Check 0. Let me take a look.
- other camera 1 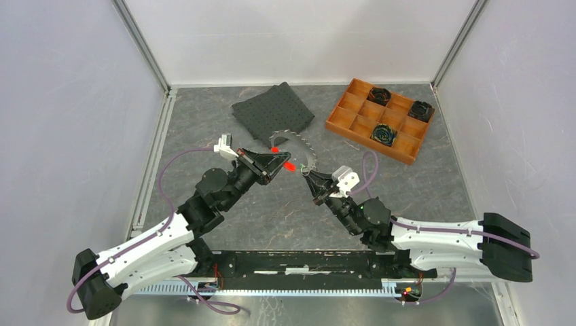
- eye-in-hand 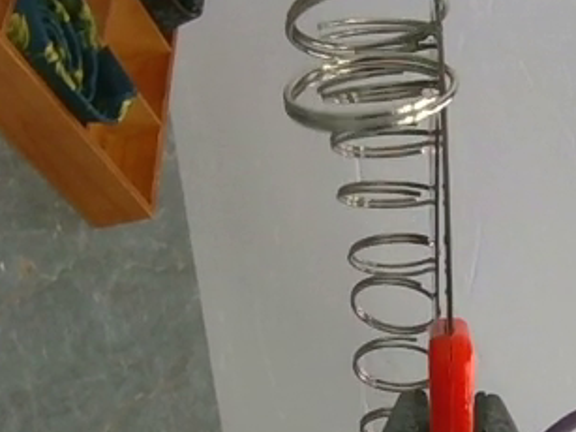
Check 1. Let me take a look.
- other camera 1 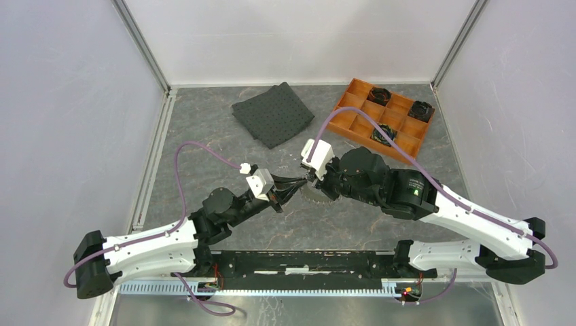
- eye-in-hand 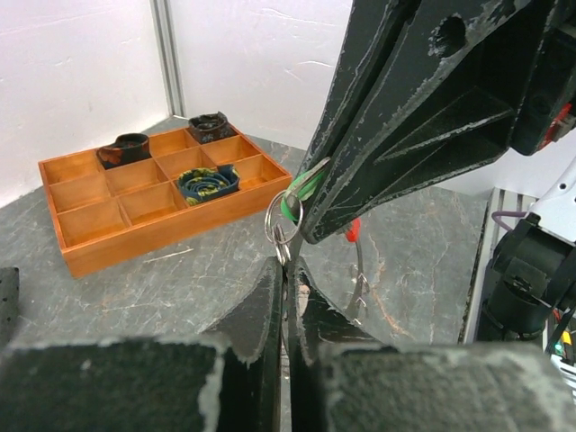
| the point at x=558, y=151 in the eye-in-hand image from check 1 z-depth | 62.0cm |
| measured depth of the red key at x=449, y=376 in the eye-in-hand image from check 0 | 10.6cm |
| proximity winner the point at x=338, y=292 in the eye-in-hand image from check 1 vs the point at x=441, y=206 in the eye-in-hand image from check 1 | The point at x=338, y=292 in the eye-in-hand image from check 1 |
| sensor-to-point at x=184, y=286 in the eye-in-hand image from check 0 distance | 78.2cm |
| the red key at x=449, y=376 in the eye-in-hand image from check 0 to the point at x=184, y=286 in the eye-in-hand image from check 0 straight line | 68.7cm |
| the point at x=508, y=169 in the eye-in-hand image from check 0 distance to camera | 76.6cm |
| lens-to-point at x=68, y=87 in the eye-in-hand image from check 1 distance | 70.5cm |
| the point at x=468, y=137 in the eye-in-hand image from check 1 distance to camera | 14.1cm |
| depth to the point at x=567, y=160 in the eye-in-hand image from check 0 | 75.0cm |
